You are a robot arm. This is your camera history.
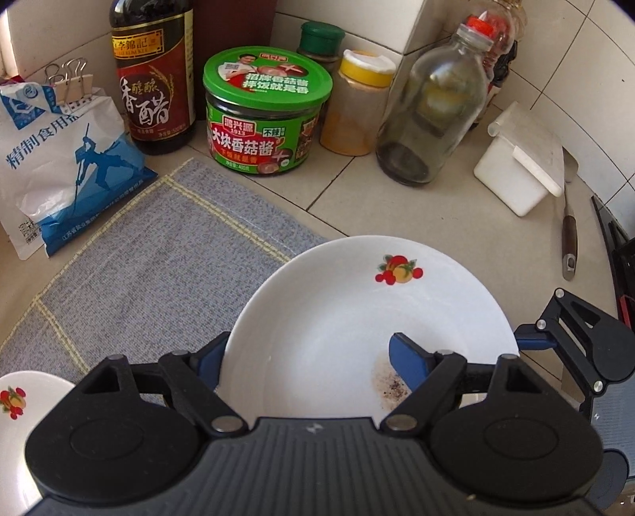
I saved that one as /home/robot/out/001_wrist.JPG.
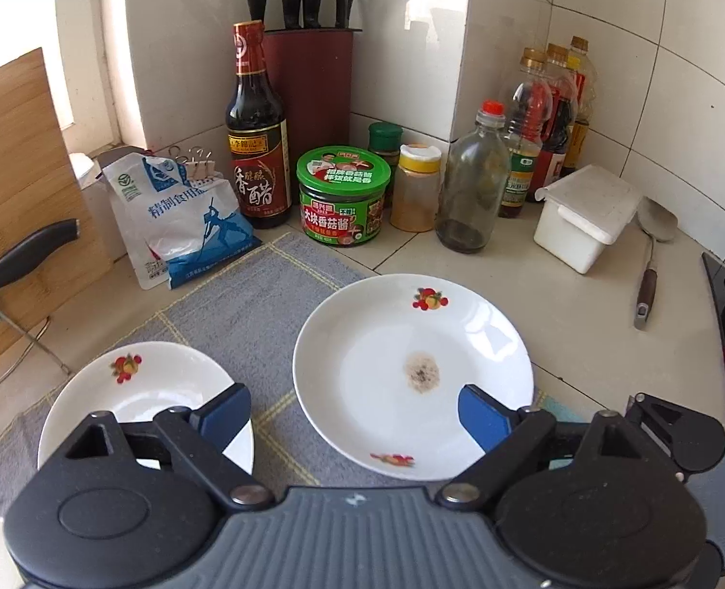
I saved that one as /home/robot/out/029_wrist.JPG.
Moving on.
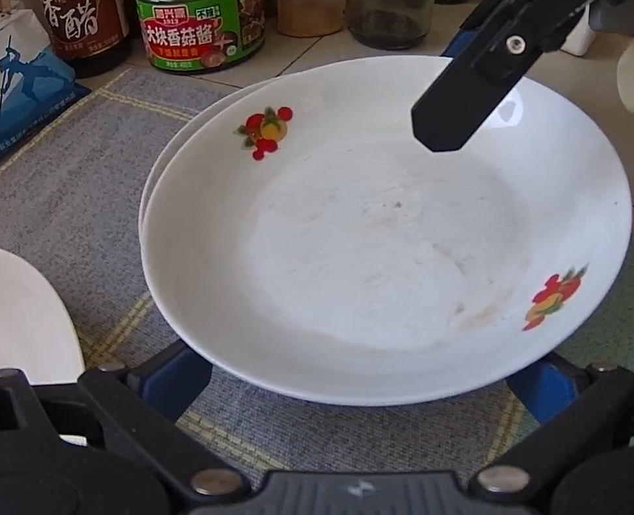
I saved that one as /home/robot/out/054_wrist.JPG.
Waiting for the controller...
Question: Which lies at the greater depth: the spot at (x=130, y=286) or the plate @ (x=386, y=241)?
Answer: the spot at (x=130, y=286)

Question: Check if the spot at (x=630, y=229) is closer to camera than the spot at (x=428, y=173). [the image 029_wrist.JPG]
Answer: no

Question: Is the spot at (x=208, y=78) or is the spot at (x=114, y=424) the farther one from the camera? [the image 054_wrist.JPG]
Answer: the spot at (x=208, y=78)

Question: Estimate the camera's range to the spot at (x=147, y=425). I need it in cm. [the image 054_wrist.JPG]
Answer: 7.7 cm

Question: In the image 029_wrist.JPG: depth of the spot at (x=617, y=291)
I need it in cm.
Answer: 38.1 cm

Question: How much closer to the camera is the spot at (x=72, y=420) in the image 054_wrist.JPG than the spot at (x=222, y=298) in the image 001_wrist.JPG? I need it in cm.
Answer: 9.1 cm

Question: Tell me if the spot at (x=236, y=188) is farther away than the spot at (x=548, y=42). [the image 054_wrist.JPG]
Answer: yes

